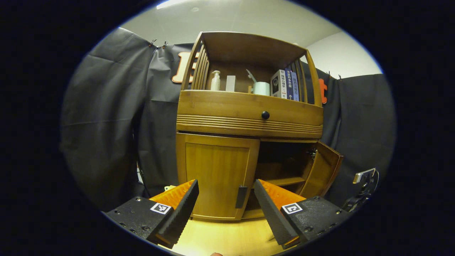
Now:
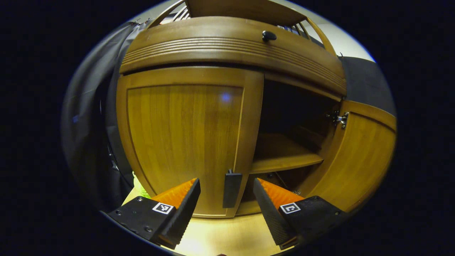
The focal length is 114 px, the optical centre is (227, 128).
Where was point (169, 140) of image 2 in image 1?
[210, 171]
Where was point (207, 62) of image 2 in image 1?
[232, 135]
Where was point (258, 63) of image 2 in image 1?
[257, 135]
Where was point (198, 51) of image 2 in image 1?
[227, 128]
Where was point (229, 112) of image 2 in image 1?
[242, 159]
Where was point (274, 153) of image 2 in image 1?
[268, 177]
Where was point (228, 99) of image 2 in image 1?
[241, 154]
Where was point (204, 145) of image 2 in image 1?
[229, 174]
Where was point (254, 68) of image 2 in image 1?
[255, 137]
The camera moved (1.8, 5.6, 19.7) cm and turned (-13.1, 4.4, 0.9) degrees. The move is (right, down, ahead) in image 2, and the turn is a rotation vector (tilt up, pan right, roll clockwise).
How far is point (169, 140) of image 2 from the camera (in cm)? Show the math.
In image 1: (210, 171)
Lens distortion: too large to triangulate
Estimated depth ≈ 17.9 cm
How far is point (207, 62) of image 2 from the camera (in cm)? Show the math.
In image 1: (232, 135)
Lens distortion: too large to triangulate
Estimated depth ≈ 14.2 cm
